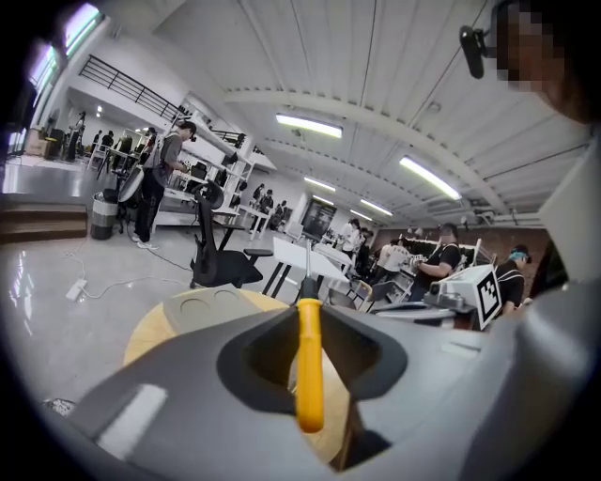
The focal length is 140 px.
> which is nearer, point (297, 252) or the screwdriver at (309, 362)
screwdriver at (309, 362)
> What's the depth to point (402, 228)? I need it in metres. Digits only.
4.56
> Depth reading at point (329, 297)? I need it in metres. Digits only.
1.52
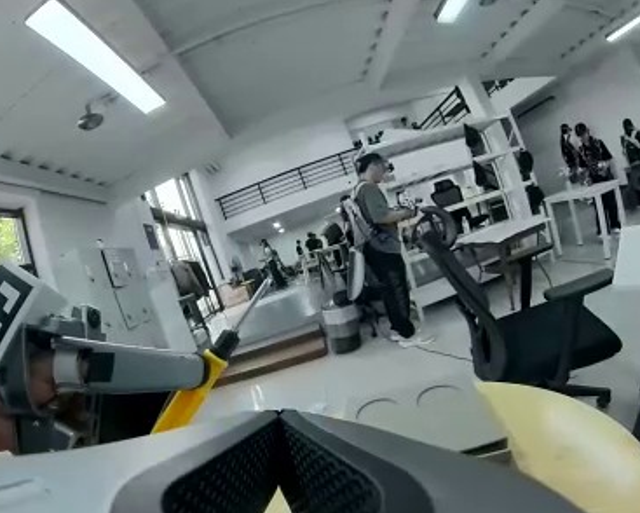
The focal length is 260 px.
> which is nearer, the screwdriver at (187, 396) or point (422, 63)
screwdriver at (187, 396)
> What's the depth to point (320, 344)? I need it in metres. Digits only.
2.74
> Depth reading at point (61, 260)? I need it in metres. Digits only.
1.75
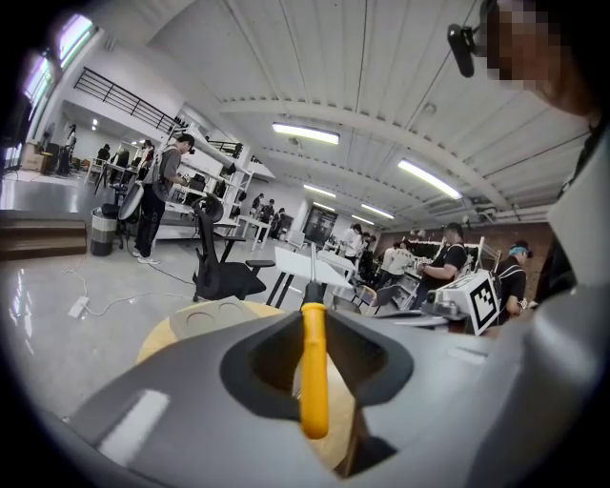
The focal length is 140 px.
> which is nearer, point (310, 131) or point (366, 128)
point (366, 128)
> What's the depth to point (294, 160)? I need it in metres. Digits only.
3.77
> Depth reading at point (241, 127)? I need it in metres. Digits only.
2.71
